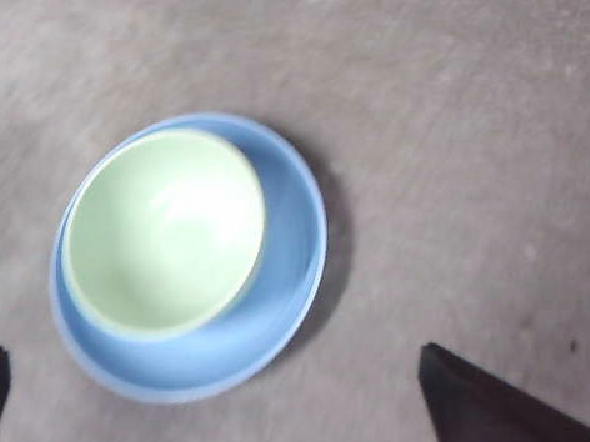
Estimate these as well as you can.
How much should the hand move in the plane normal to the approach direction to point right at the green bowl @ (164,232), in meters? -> 0.036 m left / 0.074 m down
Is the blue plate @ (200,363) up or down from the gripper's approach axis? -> down
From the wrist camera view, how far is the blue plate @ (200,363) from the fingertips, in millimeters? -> 241 mm
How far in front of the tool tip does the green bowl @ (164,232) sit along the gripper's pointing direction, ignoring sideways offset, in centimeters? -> 26.3 cm
